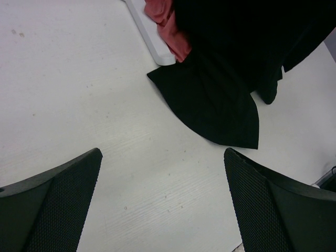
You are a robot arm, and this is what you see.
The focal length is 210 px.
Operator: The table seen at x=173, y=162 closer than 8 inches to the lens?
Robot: no
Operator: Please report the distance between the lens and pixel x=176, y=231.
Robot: 12.7 inches
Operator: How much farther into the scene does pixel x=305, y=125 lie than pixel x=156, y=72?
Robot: 5.0 inches
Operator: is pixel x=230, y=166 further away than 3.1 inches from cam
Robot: yes
